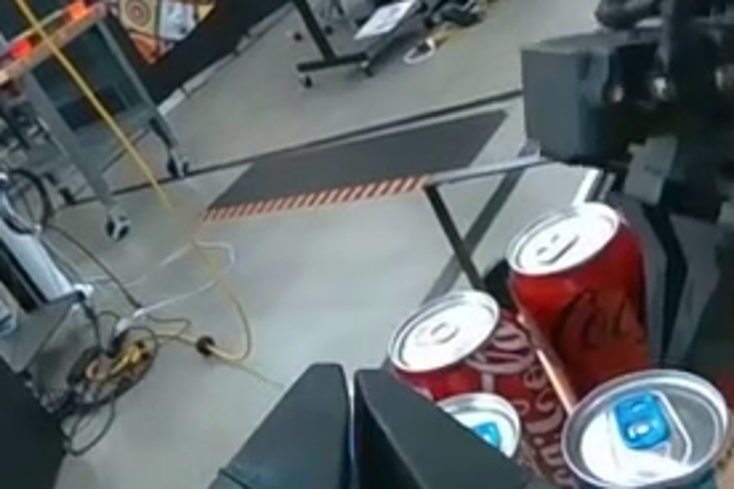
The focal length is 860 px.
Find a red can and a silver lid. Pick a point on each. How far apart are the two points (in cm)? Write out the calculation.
Red can: pixel (461, 349), depth ~ 37.7 cm
Silver lid: pixel (650, 429), depth ~ 27.0 cm
Difference in the image plane ~ 3.9 cm
Depth difference = 37.7 - 27.0 = 10.7 cm
Straight-line distance = sqrt(difference in the image plane**2 + depth difference**2) = sqrt(3.9**2 + 10.7**2) = 11.4 cm
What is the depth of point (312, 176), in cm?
364.2
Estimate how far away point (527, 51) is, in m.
0.283
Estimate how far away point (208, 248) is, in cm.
361.2
